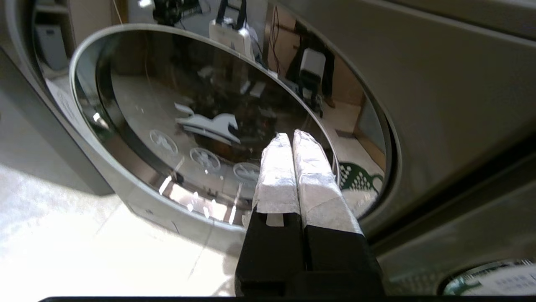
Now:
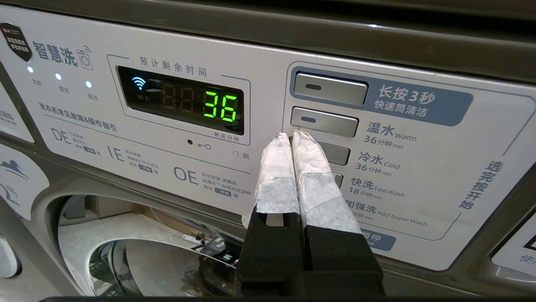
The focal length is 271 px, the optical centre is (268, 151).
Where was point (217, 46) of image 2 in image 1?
out of view
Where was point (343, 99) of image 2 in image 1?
out of view
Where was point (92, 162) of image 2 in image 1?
out of view
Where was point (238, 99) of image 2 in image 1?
out of view
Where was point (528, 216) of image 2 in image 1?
out of view
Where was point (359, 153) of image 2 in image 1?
out of view
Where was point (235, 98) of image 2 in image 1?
out of view
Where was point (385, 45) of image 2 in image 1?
out of view
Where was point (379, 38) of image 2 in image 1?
out of view
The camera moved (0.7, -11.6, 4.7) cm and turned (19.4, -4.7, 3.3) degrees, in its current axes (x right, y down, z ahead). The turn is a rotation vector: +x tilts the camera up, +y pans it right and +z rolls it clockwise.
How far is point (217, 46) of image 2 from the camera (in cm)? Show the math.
Same point in image 1: out of view, so can't triangulate
Depth ≈ 12.2 cm
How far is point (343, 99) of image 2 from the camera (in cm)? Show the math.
Same point in image 1: out of view, so can't triangulate
Depth ≈ 11.7 cm
